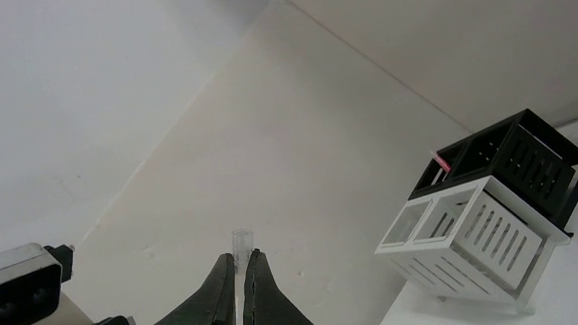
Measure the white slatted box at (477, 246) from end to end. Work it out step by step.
Real size ≈ 20.1 cm
Endpoints: (410, 201), (534, 285)
Size in pixels = √((534 - 410)² + (285 - 201)²) = 150 px
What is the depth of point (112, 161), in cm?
76.7
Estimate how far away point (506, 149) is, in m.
0.475
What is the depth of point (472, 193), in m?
0.480
